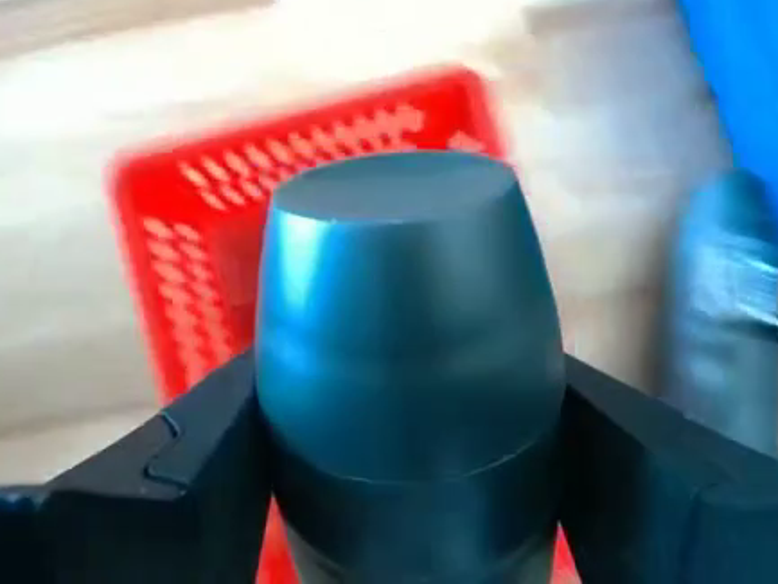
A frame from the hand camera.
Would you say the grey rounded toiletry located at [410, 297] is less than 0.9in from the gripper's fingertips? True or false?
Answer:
false
